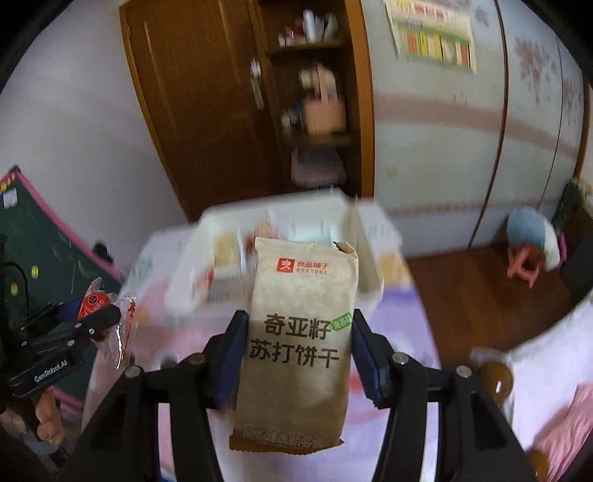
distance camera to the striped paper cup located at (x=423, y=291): Not found.
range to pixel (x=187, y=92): 103.6 cm.
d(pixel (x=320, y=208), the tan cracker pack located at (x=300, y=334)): 36.9 cm.
